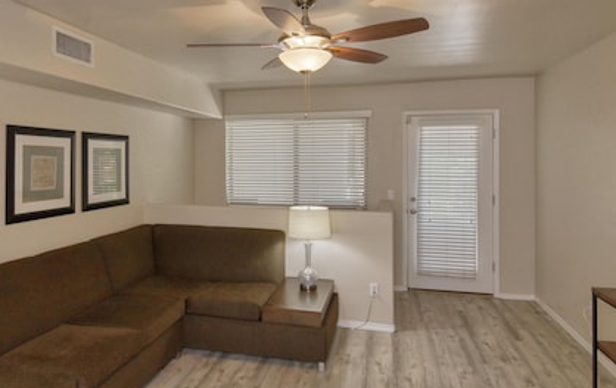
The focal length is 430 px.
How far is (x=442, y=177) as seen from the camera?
198 inches

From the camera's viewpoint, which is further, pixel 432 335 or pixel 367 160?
pixel 367 160

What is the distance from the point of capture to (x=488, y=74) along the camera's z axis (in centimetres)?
465

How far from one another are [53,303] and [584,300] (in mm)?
4017

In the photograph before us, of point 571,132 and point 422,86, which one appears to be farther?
point 422,86

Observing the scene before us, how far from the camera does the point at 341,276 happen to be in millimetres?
3979

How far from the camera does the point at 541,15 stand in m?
2.80

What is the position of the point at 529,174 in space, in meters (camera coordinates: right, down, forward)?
(2.37, -0.22, 4.87)

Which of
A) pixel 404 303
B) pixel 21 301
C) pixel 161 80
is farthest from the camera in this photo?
pixel 404 303

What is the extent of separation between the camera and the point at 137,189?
4.22 metres

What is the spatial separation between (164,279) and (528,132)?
4068 mm

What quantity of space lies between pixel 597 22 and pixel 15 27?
364cm

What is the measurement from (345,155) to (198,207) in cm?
196

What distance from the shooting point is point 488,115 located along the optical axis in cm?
491

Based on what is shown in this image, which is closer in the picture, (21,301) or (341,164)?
(21,301)

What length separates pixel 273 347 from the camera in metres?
3.25

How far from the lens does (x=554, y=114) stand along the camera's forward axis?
4281mm

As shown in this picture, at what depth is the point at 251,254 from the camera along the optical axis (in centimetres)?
380

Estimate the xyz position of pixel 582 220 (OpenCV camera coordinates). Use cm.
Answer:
(221, 21, 372)

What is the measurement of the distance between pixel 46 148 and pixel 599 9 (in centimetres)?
378

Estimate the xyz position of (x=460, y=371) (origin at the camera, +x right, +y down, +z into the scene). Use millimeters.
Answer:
(1091, 1281, 3295)

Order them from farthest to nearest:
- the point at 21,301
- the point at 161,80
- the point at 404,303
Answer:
the point at 404,303, the point at 161,80, the point at 21,301

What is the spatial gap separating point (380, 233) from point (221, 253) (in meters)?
1.43
